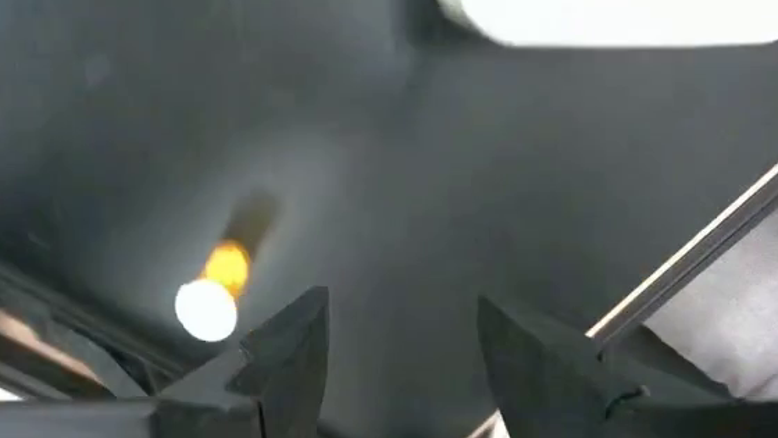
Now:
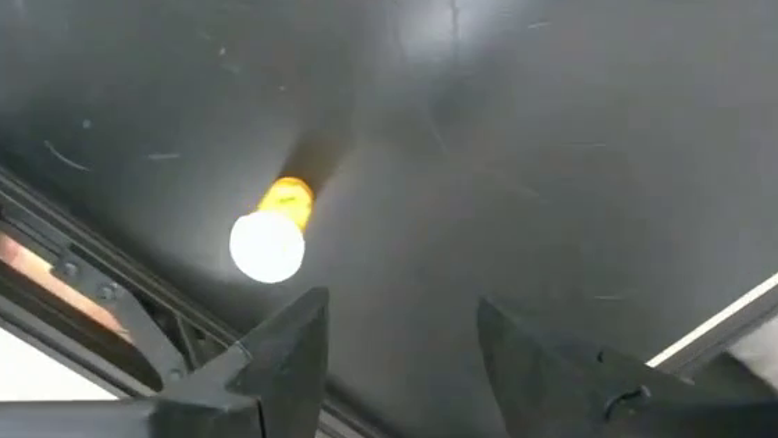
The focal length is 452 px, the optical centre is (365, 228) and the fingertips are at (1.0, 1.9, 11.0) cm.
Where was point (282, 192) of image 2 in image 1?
[221, 257]
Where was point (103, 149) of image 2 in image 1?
[72, 234]
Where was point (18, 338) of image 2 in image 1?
[8, 392]
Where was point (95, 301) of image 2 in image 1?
[73, 355]
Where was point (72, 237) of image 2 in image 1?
[51, 307]
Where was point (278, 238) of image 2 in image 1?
[214, 305]
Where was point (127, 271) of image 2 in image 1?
[98, 330]
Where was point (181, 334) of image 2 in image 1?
[148, 377]
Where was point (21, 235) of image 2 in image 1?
[9, 308]
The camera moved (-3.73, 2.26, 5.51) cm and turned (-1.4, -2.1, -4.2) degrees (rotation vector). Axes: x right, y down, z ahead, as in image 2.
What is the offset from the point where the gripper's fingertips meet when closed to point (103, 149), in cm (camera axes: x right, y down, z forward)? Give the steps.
Match in image 1: (72, 234)
Lens distortion: small
Without the rotation = (72, 234) rotated by (1.4, 2.1, 4.2) degrees = (96, 203)
Shift in y = 203 - 149 = 54 px
Pixels from centre = 203 - 228 = -25 px
Depth = (focal length × move down - pixels from centre × move ahead) / shift = (452 × 2.26 - (-25) × 5.51) / 54 = (1021.52 - (-137.75)) / 54 = 1159.27 / 54 = 21.5 cm
Right of the camera = (x - centre x) × depth / focal length = (103 - 365) × 21.5 / 452 = -12.5 cm
Down from the camera = (y - centre y) × depth / focal length = (149 - 228) × 21.5 / 452 = -3.8 cm
From the fingertips = (right, down, depth) - fingertips = (-12.5, -3.8, 21.5) - (1.0, 1.9, 11.0) = (-13.5, -5.7, 10.5) cm
Would closing now pinch that exact spot? no
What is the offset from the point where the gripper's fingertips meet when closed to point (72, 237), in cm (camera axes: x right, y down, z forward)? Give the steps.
Match in image 1: (51, 307)
Lens distortion: small
Without the rotation = (51, 307) rotated by (1.4, 2.1, 4.2) degrees = (72, 272)
Shift in y = 272 - 237 = 35 px
Pixels from centre = 272 - 228 = 44 px
Depth = (focal length × move down - pixels from centre × move ahead) / shift = (452 × 2.26 - 44 × 5.51) / 35 = (1021.52 - 242.44) / 35 = 779.08 / 35 = 22.3 cm
Right of the camera = (x - centre x) × depth / focal length = (72 - 365) × 22.3 / 452 = -14.5 cm
Down from the camera = (y - centre y) × depth / focal length = (237 - 228) × 22.3 / 452 = 0.4 cm
From the fingertips = (right, down, depth) - fingertips = (-14.5, 0.4, 22.3) - (1.0, 1.9, 11.0) = (-15.5, -1.5, 11.3) cm
Would closing now pinch that exact spot? no
